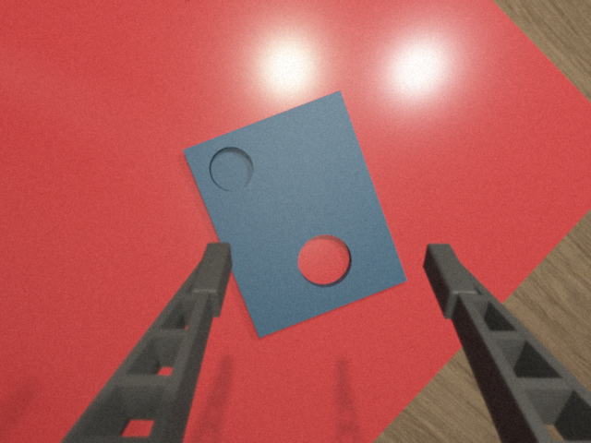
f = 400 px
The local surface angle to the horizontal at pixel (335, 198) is 0°.
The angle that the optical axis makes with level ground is 83°.
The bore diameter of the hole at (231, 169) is 4.1 centimeters.
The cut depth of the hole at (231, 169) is 1.1 centimeters.
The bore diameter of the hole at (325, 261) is 5.2 centimeters.
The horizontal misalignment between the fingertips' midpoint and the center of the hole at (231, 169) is 7.1 centimeters.
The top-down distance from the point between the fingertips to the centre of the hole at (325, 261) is 5.8 centimeters.
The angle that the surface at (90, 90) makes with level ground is 0°.
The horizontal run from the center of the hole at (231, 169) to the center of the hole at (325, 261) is 12.5 centimeters.
